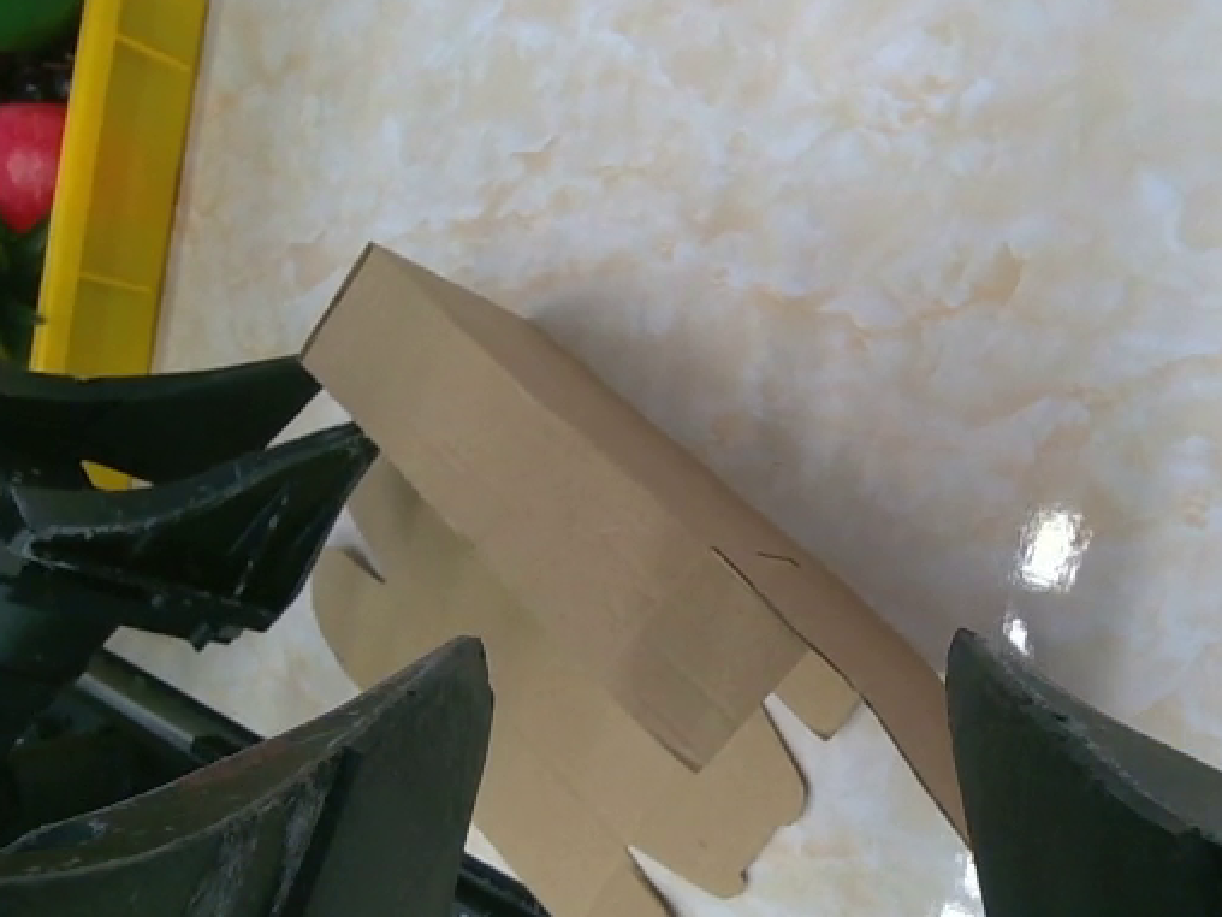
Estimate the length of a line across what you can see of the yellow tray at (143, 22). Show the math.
Real size ~ 6.0 cm
Edge pixels: (63, 152), (179, 170)
Apparent size = sqrt((179 - 63)**2 + (170 - 152)**2) = 117 px
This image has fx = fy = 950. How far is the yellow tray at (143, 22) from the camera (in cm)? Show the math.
Distance from the camera = focal length * real size / apparent size = 950 * 6.0 / 117 = 48.7 cm
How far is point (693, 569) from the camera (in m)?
0.254
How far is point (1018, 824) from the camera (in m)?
0.113
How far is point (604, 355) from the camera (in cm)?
38.9
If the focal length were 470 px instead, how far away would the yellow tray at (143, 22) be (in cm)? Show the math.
Distance from the camera = focal length * real size / apparent size = 470 * 6.0 / 117 = 24.1 cm
